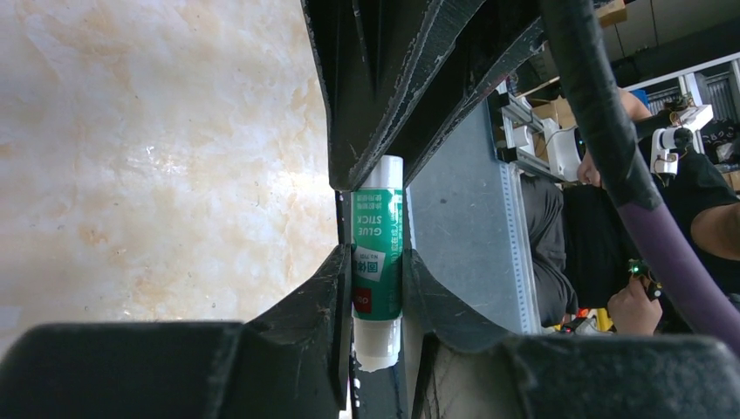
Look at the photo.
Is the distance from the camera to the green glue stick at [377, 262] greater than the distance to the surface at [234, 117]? No
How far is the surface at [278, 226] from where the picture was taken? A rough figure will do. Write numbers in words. Three hundred twenty-eight millimetres
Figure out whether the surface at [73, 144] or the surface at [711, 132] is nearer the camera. The surface at [73, 144]
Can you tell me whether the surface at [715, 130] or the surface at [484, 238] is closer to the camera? The surface at [484, 238]
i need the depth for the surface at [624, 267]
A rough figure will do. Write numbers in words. One thousand forty-one millimetres
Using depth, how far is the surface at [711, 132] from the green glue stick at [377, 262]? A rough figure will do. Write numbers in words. Four thousand two hundred three millimetres
